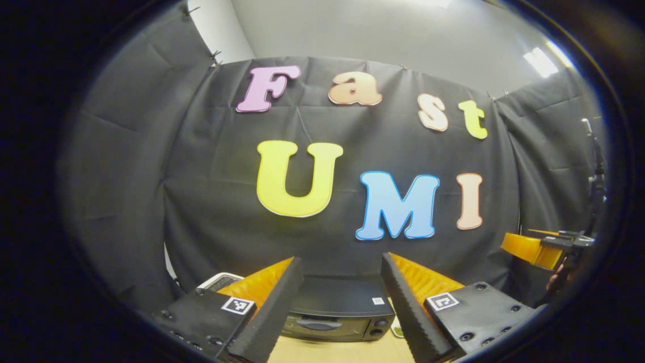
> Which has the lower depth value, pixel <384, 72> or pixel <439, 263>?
Looks like pixel <439, 263>.
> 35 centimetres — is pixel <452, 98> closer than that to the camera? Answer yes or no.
no
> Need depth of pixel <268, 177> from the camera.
It's roughly 72.1 centimetres from the lens.
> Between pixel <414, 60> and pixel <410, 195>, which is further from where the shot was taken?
Pixel <414, 60>, it's more distant.
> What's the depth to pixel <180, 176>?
Its depth is about 72.4 centimetres.
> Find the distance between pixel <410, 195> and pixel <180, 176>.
I get 110.9 centimetres.
